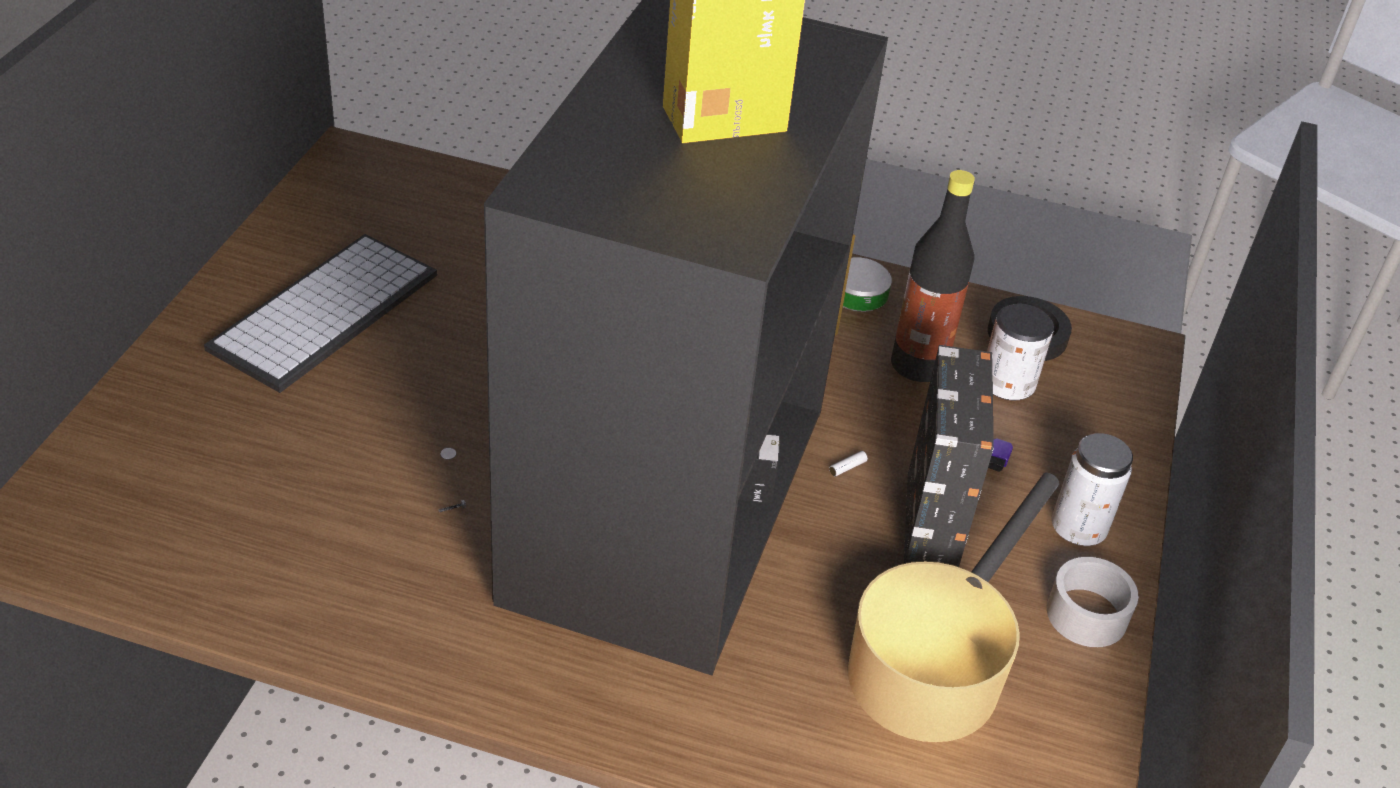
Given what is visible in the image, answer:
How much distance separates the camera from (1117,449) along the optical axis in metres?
1.787

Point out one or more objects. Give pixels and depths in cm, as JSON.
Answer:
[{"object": "bottle", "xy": [936, 285], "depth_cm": 193.5}, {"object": "can", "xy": [866, 285], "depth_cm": 213.0}]

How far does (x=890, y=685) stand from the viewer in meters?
1.587

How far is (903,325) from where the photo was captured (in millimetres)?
2009

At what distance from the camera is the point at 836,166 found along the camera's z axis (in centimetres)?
172.9

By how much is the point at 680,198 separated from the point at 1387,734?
2.003 meters

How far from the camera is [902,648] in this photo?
5.606 ft

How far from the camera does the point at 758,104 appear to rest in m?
1.439

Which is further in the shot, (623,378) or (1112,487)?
(1112,487)

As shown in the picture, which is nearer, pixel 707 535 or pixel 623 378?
pixel 623 378

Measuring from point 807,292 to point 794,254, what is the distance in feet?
0.226

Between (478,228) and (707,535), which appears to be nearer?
(707,535)

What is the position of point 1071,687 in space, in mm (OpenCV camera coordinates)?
(407, 321, 1692)

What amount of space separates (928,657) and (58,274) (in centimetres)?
108.3

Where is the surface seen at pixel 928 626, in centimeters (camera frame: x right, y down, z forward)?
(25.6, 26.1, 173.4)

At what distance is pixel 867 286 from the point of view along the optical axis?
2.128m

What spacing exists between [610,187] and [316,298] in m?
0.793

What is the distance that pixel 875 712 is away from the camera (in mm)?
1631
